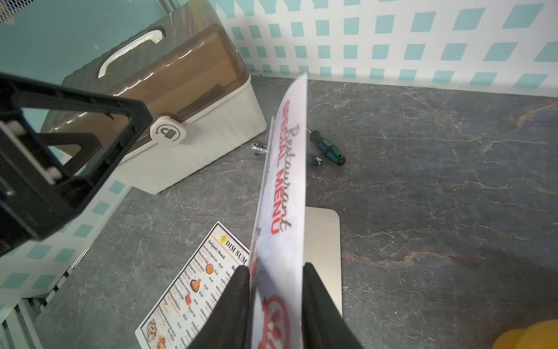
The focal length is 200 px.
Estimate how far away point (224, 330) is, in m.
0.06
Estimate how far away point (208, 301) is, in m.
0.32
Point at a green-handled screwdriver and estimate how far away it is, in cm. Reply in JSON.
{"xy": [330, 149], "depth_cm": 35.8}
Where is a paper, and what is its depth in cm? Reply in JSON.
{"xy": [173, 322], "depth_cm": 31.8}
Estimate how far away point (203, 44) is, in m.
0.28
